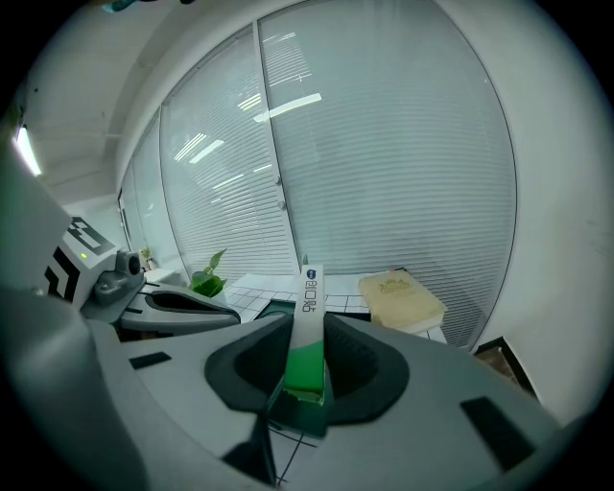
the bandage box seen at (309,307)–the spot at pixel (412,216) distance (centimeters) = 56.0
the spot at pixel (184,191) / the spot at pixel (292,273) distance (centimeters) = 95.2
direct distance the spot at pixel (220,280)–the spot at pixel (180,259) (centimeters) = 103.7
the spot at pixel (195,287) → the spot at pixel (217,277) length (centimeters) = 10.7
